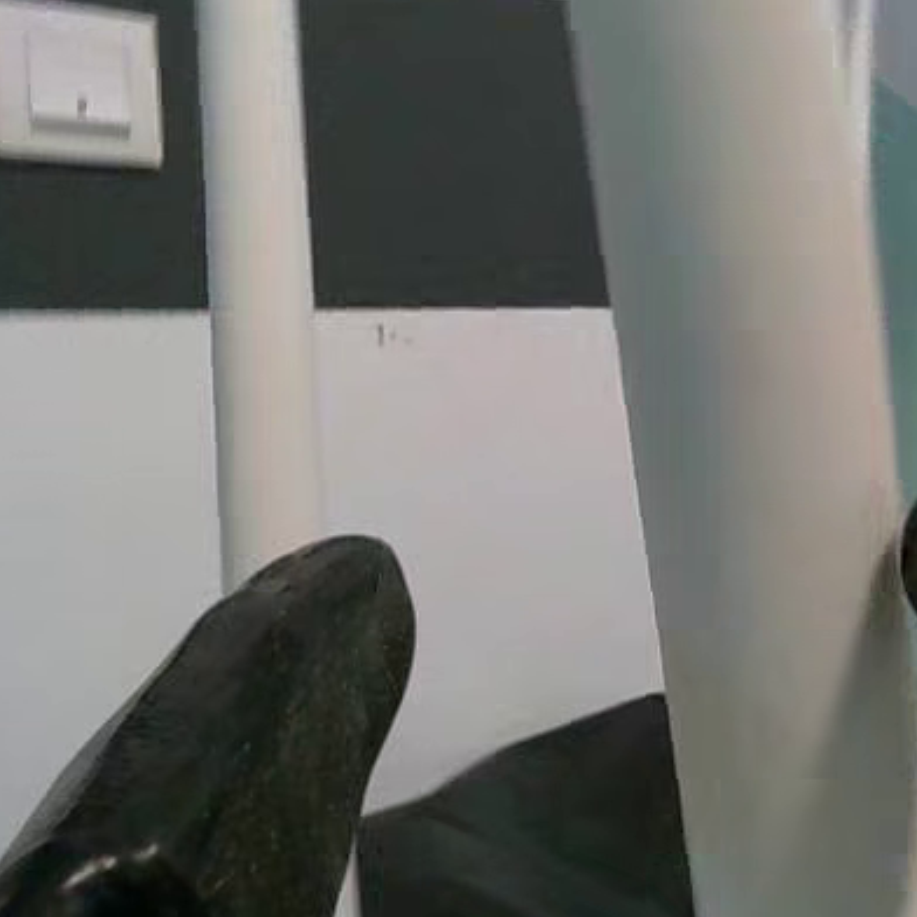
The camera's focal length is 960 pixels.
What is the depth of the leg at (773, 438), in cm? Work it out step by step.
Actual size ~ 2.7 cm
Opposite edges: (634, 452), (890, 428)
Apparent size = sqrt((890 - 634)**2 + (452 - 428)**2) = 257 px
Depth = focal length * actual size / apparent size = 960 * 2.7 / 257 = 10.1 cm
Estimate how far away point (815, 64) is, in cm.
9.5
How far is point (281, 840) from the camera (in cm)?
6.8
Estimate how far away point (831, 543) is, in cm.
9.6
